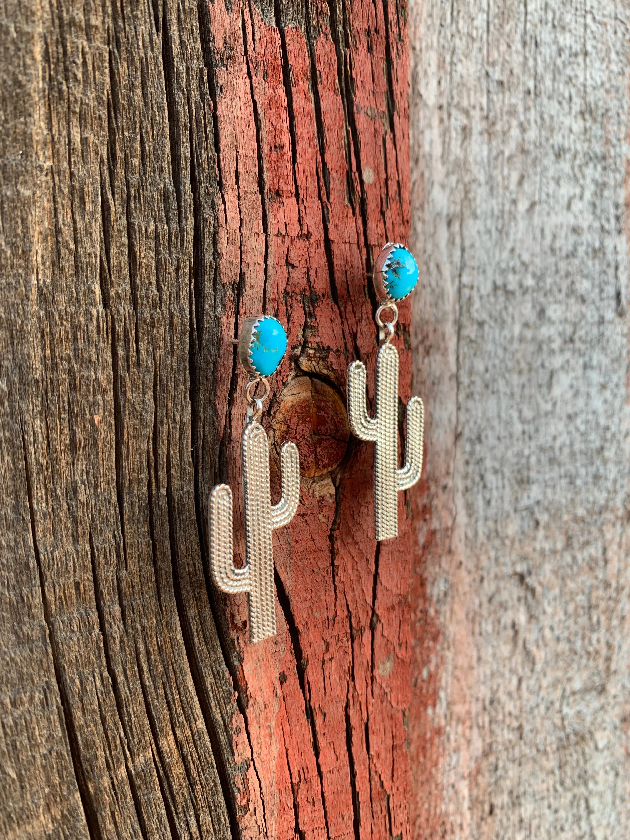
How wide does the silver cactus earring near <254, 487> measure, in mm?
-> 12 mm
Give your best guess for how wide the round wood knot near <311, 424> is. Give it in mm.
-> 13 mm
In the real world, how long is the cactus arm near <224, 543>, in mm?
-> 16 mm
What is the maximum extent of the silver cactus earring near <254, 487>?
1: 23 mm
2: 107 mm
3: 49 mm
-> 3: 49 mm
